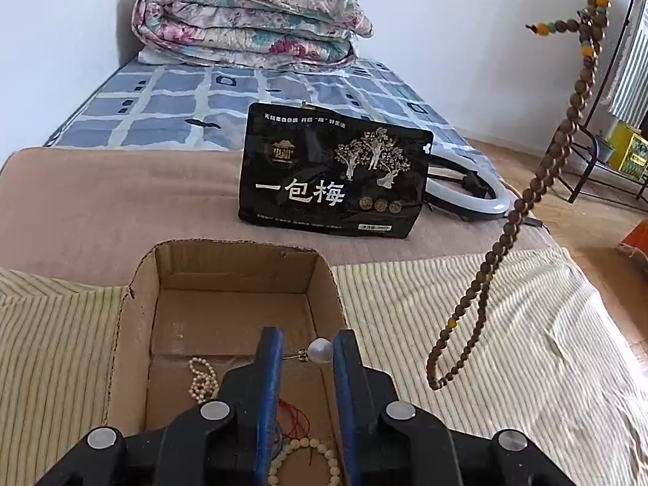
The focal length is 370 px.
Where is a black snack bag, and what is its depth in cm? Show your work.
Position in the image: (332, 174)
Edge pixels: (327, 233), (341, 114)
Apparent span = √((341 − 327)² + (233 − 114)²) = 120 px
Real span ≈ 15.1 cm
Distance from the camera = focal length × real span ÷ apparent span = 370 × 15.1 ÷ 120 = 46.6 cm
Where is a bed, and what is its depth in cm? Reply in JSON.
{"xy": [75, 180], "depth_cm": 45.8}
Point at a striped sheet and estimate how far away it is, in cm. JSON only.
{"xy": [512, 347], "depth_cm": 38.0}
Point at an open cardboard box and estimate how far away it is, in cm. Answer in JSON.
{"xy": [237, 275], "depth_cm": 35.9}
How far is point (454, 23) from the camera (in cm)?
143.8
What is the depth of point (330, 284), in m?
0.323
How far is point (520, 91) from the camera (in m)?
1.708
